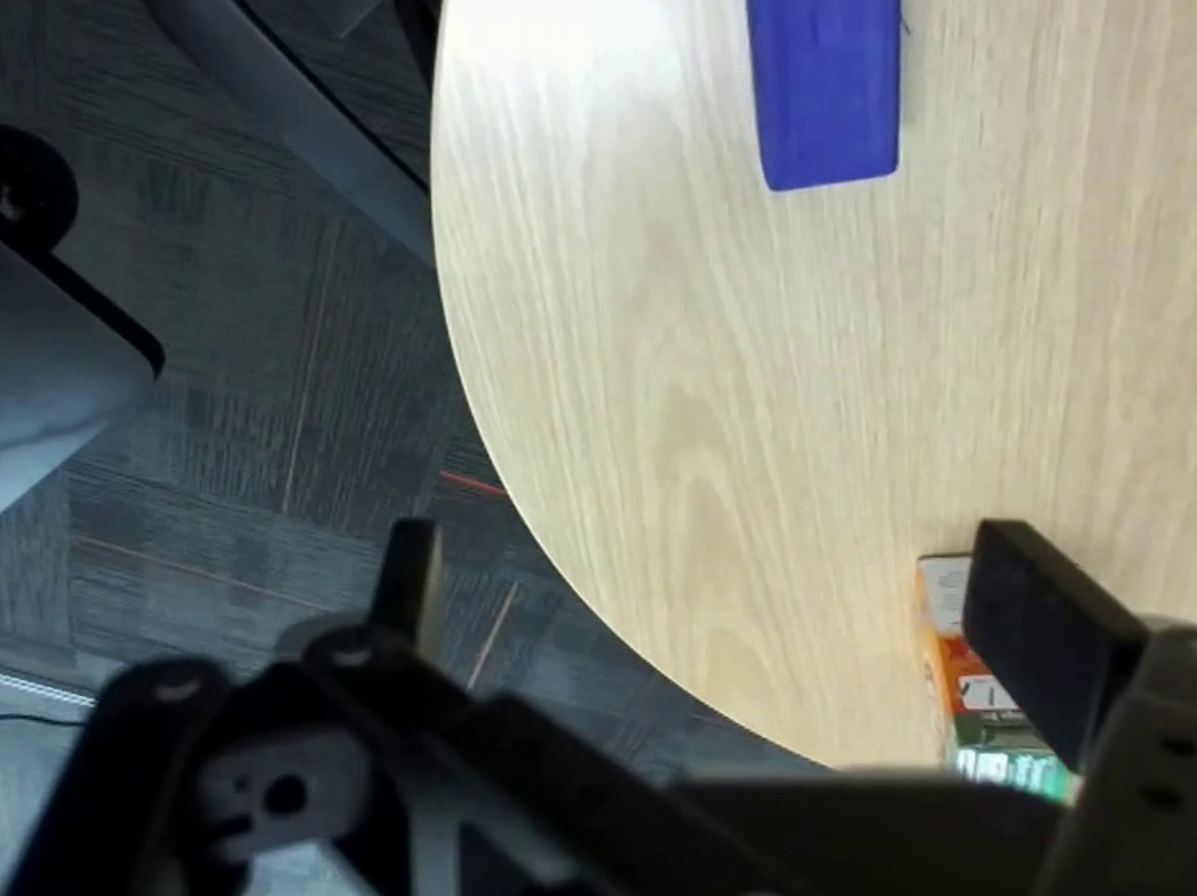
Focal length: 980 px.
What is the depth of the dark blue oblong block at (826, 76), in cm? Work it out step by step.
Physical span ≈ 5.1 cm
Edges: (754, 76), (898, 76)
Span in pixels = 898 - 754 = 144 px
Depth = focal length × physical span / span in pixels = 980 × 5.1 / 144 = 34.7 cm
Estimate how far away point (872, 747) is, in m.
0.639
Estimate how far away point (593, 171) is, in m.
0.416
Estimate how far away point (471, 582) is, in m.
1.750
